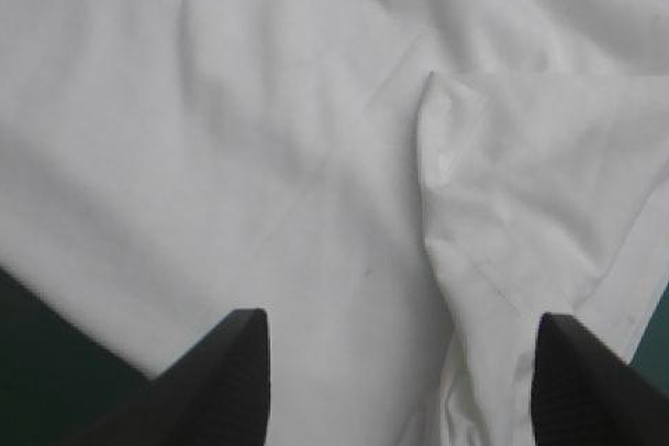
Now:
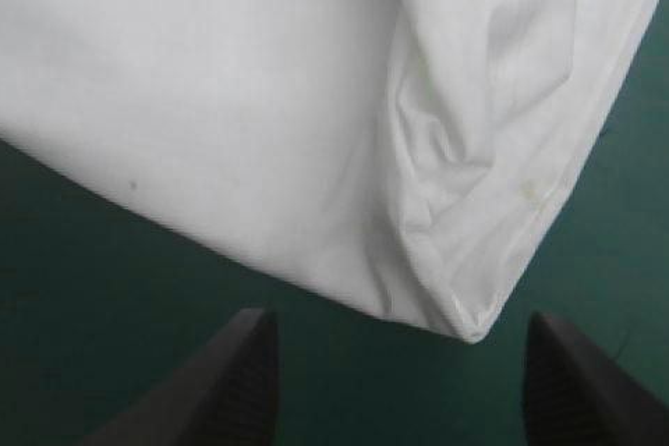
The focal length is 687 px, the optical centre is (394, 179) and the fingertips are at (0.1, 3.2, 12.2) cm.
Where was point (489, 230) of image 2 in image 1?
out of view
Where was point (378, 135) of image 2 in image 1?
[427, 421]
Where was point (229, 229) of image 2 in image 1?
out of view
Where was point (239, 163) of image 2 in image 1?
[320, 426]
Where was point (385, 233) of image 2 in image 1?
out of view
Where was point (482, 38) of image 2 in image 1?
[511, 374]
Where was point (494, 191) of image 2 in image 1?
out of view
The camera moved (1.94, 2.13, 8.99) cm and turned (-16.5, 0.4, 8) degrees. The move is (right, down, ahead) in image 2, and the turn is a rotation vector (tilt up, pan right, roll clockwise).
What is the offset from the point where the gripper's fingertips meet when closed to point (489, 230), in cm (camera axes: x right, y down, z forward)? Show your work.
Match in image 1: out of view, so can't triangulate
Depth by eye ≈ 20.8 cm
Right of the camera = (x − centre x) × depth ÷ focal length = (489 − 394) × 20.8 ÷ 687 = 2.9 cm
Down from the camera = (y − centre y) × depth ÷ focal length = (230 − 179) × 20.8 ÷ 687 = 1.5 cm
From the fingertips = (right, down, depth) − fingertips = (2.9, 1.5, 20.8) − (0.1, 3.2, 12.2) = (2.8, -1.7, 8.6) cm
Is that point where the fingertips would close? no
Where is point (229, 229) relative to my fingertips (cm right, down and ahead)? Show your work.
Match in image 1: out of view, so can't triangulate
Depth by eye ≈ 20.8 cm
Right of the camera = (x − centre x) × depth ÷ focal length = (229 − 394) × 20.8 ÷ 687 = -5.0 cm
Down from the camera = (y − centre y) × depth ÷ focal length = (229 − 179) × 20.8 ÷ 687 = 1.5 cm
From the fingertips = (right, down, depth) − fingertips = (-5.0, 1.5, 20.8) − (0.1, 3.2, 12.2) = (-5.1, -1.7, 8.6) cm
Is that point where the fingertips would close? no
